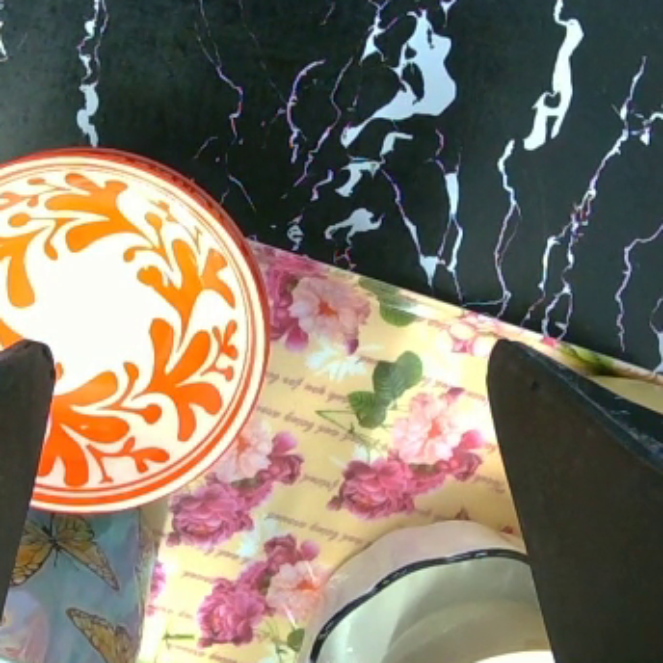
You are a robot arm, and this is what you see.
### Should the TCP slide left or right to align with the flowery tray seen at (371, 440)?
right

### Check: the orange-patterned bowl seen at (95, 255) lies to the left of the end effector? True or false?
true

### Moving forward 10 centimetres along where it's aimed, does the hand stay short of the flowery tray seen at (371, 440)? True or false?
false

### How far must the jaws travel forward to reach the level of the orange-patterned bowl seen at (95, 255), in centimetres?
9.5

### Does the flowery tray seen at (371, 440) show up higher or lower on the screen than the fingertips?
lower

